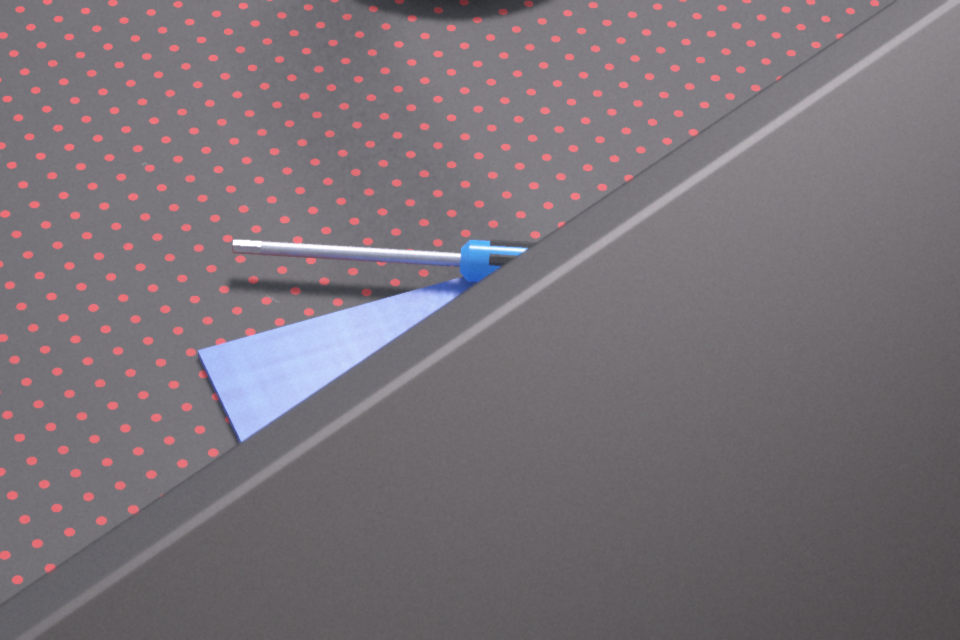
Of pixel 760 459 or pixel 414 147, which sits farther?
pixel 414 147

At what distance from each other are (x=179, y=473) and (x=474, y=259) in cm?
13.1

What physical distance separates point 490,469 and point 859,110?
0.092 m

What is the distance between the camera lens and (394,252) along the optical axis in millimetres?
1064

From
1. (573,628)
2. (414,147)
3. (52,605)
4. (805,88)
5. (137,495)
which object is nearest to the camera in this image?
(52,605)

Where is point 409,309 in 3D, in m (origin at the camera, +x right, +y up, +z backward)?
(-0.024, 0.004, -1.059)

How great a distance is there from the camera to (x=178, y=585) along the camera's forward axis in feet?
1.499

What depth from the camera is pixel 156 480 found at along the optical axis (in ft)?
3.303

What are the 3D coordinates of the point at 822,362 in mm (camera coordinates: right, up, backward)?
(65, -8, -584)

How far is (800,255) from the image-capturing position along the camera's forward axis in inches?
21.62

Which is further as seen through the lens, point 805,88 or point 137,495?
point 137,495

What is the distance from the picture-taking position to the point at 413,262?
3.491ft

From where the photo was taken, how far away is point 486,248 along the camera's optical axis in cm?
106.0

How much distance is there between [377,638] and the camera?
1.687ft

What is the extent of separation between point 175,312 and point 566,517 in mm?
533

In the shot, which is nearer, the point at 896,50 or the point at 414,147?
the point at 896,50

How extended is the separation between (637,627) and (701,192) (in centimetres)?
11.7

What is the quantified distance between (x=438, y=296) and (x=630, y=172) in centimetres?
9.7

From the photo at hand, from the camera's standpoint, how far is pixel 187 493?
1.489 ft

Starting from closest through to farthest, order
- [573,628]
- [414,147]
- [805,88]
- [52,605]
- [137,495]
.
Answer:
[52,605] < [805,88] < [573,628] < [137,495] < [414,147]

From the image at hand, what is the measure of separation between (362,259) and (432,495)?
56.8cm

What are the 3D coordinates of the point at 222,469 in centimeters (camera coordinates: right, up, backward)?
(-3.9, -2.2, -45.7)

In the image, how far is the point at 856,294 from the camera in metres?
0.577
